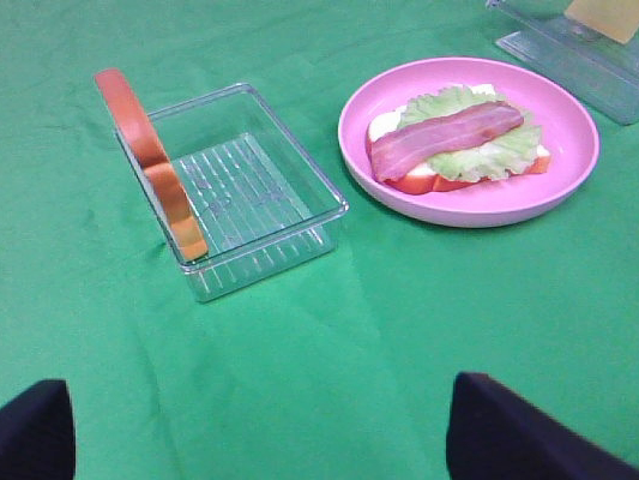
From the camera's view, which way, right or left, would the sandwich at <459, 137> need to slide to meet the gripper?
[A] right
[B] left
[B]
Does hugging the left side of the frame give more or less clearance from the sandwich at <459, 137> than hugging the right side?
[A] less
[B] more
[B]
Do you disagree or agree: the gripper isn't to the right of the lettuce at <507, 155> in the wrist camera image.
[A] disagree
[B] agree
[B]
